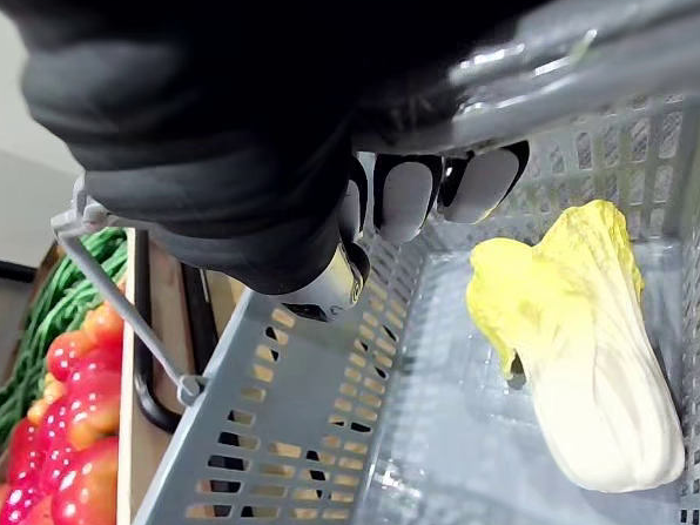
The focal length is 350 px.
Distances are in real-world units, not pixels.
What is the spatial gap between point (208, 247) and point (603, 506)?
0.927 ft

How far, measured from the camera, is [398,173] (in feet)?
0.31

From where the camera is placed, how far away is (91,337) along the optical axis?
0.42 metres

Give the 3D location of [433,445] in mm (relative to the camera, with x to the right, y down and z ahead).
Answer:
(71, 154, 295)

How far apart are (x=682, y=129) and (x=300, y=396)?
29.1cm

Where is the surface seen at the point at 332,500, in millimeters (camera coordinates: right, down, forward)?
(-13, 190, 275)

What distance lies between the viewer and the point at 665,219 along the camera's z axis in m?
0.26

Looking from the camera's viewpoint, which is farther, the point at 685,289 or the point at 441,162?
the point at 685,289

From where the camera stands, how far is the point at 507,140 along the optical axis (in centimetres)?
7.2

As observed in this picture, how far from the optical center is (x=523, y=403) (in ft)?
0.89

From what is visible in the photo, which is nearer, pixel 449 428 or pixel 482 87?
pixel 482 87

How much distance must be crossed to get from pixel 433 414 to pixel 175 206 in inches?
12.02

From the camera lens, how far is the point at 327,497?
0.27 metres

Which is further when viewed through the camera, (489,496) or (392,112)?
(489,496)

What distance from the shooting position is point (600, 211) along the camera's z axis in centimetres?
24.3

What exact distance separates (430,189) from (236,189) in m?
0.06

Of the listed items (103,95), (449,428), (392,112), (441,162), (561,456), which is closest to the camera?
(103,95)

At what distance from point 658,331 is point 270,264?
0.30m

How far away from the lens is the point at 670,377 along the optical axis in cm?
24.3

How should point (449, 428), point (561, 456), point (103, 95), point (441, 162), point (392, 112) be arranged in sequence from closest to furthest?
point (103, 95)
point (392, 112)
point (441, 162)
point (561, 456)
point (449, 428)

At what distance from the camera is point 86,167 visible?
5.9 centimetres

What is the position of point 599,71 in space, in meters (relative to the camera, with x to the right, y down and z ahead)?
(0.037, -0.029, 0.055)

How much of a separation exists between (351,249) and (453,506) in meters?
0.26
